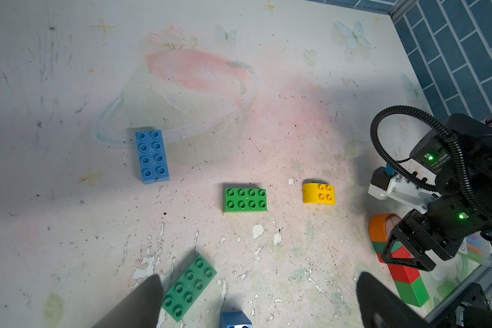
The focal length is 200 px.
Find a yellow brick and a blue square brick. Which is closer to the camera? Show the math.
Yellow brick: pixel (317, 193), depth ≈ 34.0 cm
Blue square brick: pixel (150, 149), depth ≈ 26.2 cm
Depths: 26.2 < 34.0
Closer: blue square brick
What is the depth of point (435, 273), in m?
0.425
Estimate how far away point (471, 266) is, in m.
0.476
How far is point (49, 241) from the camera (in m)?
0.219
